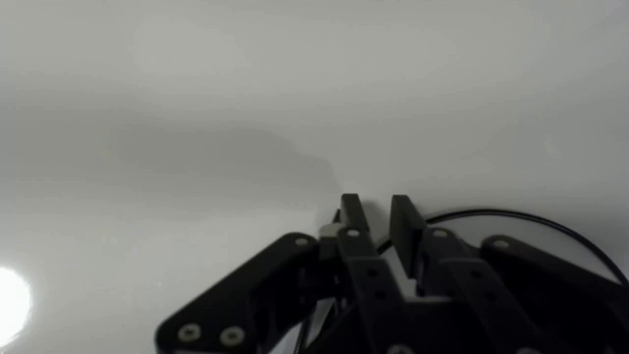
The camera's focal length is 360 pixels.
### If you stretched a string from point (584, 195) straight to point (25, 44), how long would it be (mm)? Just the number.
336

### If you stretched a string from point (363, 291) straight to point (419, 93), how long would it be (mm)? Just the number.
168

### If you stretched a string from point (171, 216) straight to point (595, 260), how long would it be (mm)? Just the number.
245

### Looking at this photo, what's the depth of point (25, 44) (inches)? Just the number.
7.4

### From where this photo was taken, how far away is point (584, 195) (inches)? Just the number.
9.1

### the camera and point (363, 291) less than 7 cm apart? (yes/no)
No

